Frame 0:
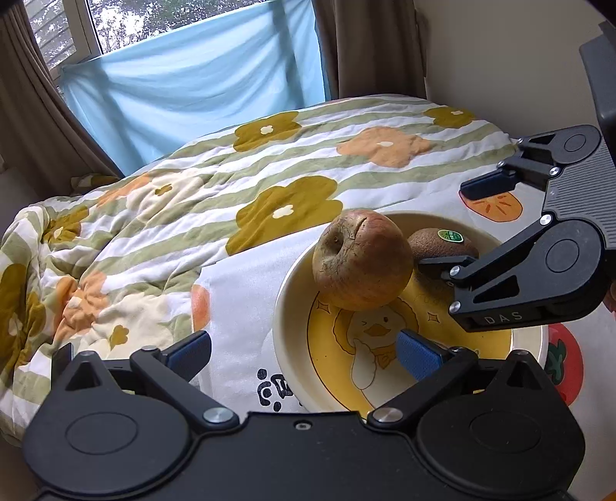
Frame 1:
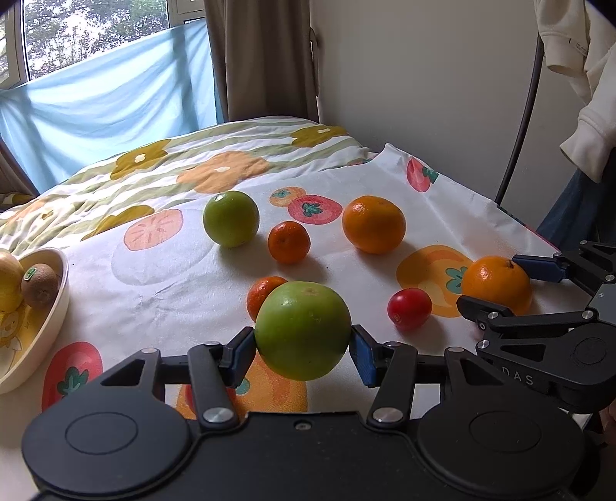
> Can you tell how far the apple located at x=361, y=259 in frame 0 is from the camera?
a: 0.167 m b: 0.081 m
a
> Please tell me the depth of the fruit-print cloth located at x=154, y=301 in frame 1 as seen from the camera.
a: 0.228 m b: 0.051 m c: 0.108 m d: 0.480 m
a
